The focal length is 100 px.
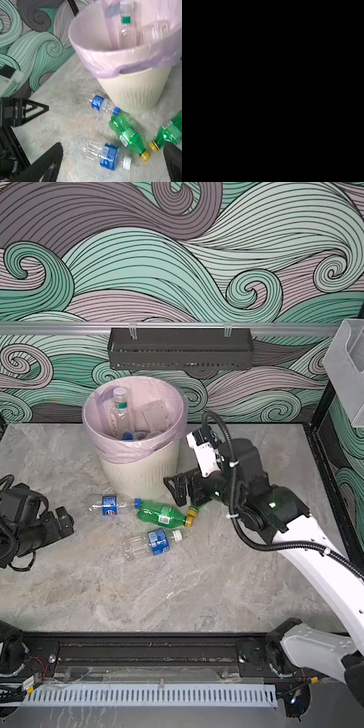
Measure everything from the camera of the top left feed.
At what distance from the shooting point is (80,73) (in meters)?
0.631

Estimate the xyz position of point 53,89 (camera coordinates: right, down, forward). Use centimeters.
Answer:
(-20.7, -1.1, 65.5)

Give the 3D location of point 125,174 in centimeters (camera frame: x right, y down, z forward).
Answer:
(10.6, 24.1, 30.3)

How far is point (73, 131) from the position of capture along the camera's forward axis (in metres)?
0.455

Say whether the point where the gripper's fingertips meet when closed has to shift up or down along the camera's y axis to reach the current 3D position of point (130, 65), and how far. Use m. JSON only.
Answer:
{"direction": "up", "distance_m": 0.089}

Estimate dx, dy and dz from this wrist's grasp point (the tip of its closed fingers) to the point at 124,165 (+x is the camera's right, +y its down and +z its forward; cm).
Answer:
(7.6, 14.8, 18.6)

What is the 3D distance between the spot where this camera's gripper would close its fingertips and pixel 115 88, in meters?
0.165

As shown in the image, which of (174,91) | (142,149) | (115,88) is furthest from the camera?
(174,91)

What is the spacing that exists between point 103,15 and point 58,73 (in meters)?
0.488

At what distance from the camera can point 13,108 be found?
0.987ft

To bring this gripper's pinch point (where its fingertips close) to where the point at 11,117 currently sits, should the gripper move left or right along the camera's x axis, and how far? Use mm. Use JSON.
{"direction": "left", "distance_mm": 206}

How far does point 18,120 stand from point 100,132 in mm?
253

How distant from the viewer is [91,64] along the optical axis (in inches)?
7.31

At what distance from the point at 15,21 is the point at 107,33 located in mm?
485

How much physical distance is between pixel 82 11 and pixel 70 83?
0.384 metres

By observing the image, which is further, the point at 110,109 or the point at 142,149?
the point at 110,109

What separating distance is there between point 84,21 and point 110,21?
3.98 inches

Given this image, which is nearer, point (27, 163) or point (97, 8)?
point (97, 8)

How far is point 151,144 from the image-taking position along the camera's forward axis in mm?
285

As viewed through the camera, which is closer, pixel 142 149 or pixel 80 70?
pixel 142 149

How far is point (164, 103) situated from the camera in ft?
1.139

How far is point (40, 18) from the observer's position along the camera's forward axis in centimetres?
63.0

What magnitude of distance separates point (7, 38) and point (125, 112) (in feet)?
2.120

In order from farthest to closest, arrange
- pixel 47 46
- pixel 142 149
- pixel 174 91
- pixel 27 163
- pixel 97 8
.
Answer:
pixel 47 46 → pixel 27 163 → pixel 174 91 → pixel 97 8 → pixel 142 149

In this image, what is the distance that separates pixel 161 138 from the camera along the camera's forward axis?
0.268 meters

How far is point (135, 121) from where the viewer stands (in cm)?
36.5

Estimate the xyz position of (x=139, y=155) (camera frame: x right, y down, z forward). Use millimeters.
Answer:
(143, 177, 280)
